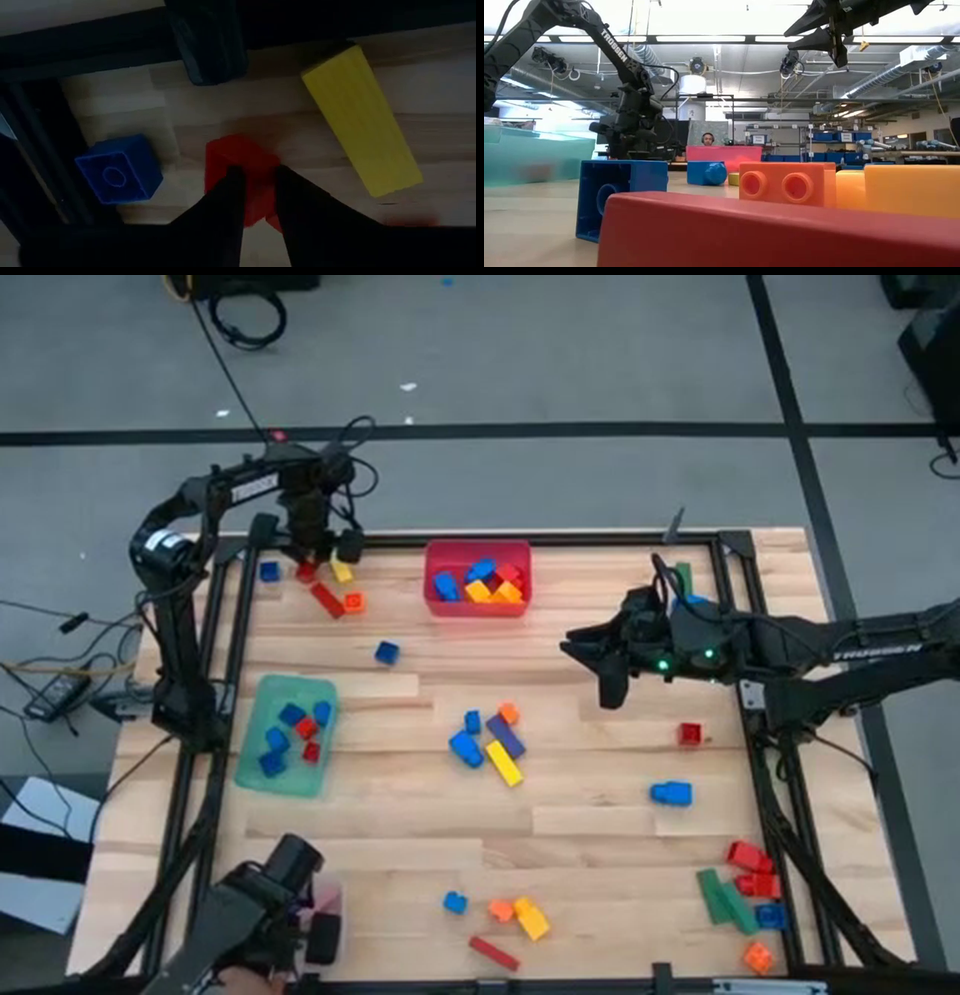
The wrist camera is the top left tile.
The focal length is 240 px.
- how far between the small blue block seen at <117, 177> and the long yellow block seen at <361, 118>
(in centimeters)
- 12.4 centimeters
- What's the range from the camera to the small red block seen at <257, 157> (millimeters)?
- 120 millimeters
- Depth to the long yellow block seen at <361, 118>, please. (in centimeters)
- 10.0 centimeters
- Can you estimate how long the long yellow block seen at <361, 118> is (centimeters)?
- 7.4 centimeters
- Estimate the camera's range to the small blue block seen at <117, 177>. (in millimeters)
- 129 millimeters
